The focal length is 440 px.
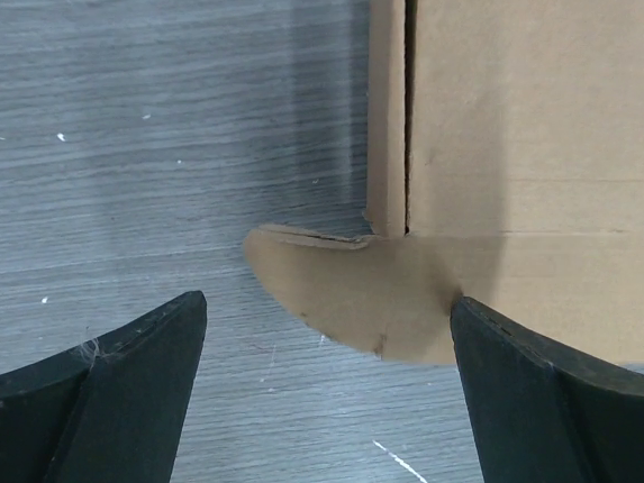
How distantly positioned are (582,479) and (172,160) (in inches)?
6.91

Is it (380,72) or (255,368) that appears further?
(255,368)

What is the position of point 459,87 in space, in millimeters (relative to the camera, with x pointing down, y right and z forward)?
(-44, 39, 126)

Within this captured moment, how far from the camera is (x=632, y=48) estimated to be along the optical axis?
0.125 meters

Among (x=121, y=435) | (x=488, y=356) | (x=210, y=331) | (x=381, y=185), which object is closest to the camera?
(x=121, y=435)

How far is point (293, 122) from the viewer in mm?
187

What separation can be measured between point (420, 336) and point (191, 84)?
0.442 feet

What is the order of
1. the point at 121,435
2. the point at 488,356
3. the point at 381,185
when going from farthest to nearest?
the point at 381,185
the point at 488,356
the point at 121,435

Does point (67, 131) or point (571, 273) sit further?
point (67, 131)

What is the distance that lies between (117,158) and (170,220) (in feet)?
0.110

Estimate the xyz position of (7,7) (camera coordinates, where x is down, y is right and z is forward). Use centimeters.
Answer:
(-9.2, -12.3, 17.5)

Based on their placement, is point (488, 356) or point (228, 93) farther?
point (228, 93)

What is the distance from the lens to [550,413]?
8.1cm

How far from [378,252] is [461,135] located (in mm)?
42

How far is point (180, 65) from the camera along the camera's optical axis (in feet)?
0.595

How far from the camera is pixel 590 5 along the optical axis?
0.402 ft

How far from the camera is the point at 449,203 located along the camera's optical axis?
5.23 inches

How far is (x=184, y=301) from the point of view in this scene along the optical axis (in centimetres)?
13.5

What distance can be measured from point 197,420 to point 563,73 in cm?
20.8

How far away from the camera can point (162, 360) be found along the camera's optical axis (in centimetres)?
11.3

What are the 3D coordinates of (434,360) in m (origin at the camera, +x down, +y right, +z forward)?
(0.041, 0.039, 0.151)

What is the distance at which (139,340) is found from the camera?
0.101m

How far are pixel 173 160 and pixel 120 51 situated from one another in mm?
47
